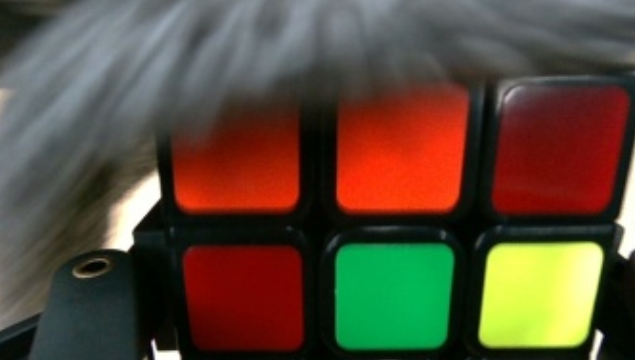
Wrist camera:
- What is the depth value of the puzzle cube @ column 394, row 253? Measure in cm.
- 6.7 centimetres
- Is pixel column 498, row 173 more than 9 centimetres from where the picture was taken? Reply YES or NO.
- NO
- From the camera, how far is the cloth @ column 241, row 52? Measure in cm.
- 6.4 centimetres
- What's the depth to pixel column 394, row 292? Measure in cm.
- 6.8 centimetres
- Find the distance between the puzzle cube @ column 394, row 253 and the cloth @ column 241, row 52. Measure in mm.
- 39 millimetres
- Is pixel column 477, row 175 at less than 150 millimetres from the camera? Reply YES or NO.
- YES
